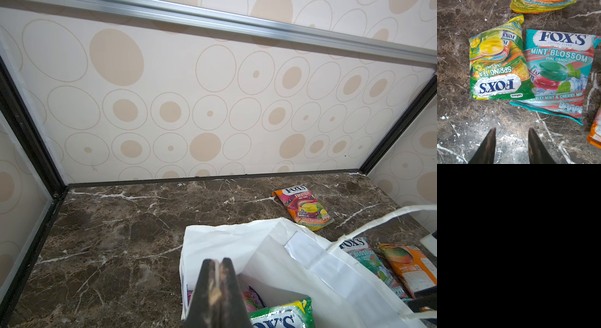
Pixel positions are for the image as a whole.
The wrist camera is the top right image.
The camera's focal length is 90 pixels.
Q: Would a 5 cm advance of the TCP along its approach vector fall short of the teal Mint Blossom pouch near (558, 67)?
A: yes
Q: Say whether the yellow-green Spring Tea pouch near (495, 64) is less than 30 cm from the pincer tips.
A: yes
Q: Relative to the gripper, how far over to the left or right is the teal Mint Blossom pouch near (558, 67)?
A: right 82 mm
